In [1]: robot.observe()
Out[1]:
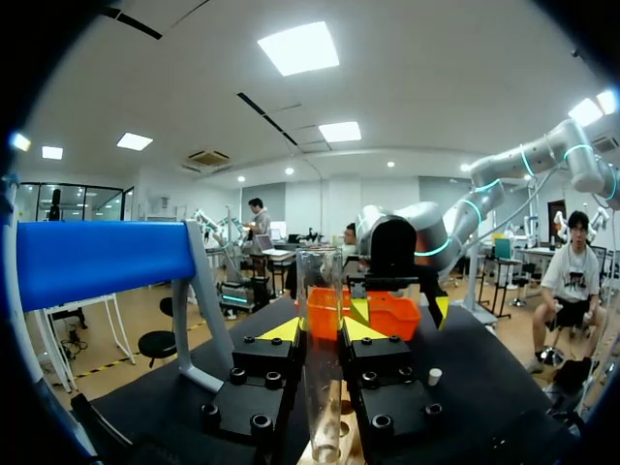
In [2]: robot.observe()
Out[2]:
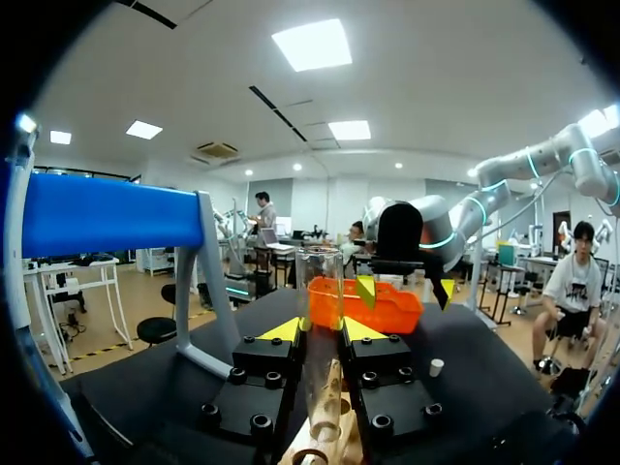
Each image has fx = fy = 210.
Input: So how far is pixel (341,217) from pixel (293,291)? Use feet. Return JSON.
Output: {"estimate_ft": 15.5}
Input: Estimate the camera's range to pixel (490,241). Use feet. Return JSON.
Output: {"estimate_ft": 13.8}
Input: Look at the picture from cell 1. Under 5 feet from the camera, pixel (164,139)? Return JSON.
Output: {"estimate": false}
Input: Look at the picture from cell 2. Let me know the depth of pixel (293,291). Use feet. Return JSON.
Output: {"estimate_ft": 2.4}
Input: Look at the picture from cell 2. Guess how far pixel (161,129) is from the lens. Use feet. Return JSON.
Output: {"estimate_ft": 7.3}
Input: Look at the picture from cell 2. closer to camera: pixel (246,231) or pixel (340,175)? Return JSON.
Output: {"estimate": "pixel (246,231)"}
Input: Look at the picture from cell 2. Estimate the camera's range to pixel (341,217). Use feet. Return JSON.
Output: {"estimate_ft": 17.6}
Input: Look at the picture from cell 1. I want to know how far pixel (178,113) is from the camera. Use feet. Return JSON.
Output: {"estimate_ft": 5.9}
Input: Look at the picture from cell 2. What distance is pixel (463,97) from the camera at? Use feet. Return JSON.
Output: {"estimate_ft": 4.9}
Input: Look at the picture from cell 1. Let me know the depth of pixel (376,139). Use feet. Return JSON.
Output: {"estimate_ft": 10.5}
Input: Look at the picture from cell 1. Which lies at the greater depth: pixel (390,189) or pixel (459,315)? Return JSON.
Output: {"estimate": "pixel (390,189)"}
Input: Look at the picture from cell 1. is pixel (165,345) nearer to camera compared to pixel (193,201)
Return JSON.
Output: {"estimate": true}
